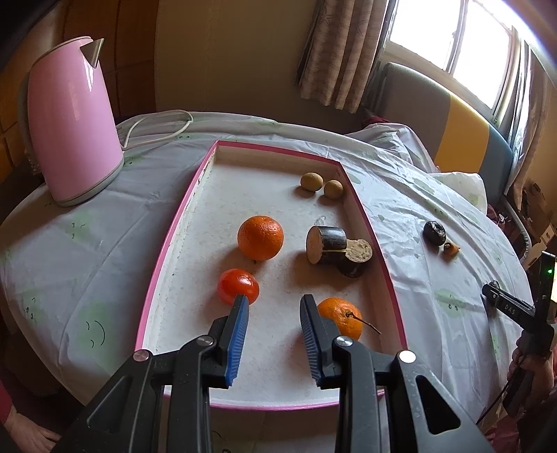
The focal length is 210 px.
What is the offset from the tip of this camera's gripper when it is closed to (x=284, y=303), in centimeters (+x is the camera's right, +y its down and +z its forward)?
(0.9, 1.4, 4.0)

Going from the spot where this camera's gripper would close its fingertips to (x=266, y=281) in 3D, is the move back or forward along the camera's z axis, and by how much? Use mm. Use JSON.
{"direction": "forward", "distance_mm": 50}

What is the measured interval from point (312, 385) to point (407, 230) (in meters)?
0.258

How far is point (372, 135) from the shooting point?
2.200 ft

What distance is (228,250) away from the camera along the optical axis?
0.194 metres

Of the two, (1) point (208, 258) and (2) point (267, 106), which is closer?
(1) point (208, 258)

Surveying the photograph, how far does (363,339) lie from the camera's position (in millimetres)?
159

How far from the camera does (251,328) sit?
152mm

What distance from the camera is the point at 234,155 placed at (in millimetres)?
290

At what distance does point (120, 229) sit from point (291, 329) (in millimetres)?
205

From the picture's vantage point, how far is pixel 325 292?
0.603ft

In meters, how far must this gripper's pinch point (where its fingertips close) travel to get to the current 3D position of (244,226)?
0.069

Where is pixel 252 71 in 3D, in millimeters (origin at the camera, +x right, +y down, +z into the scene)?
(-122, -1016, 957)

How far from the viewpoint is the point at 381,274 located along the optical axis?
7.09 inches

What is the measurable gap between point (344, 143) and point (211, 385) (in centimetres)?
46.9

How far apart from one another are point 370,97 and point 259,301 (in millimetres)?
1242

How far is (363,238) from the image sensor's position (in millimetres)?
221

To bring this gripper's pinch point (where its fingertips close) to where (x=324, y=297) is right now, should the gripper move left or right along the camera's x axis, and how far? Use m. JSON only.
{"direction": "right", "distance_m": 0.045}

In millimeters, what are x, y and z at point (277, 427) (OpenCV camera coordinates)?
(3, 126, 107)

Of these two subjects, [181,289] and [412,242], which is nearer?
[181,289]

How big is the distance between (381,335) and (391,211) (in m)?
0.209

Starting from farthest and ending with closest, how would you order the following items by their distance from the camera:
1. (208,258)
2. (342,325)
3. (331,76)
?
(331,76) → (208,258) → (342,325)

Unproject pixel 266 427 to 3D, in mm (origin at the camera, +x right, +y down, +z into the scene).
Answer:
(-5, 126, 107)

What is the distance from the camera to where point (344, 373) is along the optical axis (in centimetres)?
6.1

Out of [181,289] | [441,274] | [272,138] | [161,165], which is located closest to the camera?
[181,289]

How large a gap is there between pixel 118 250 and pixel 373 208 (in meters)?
0.333

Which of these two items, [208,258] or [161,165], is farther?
[161,165]
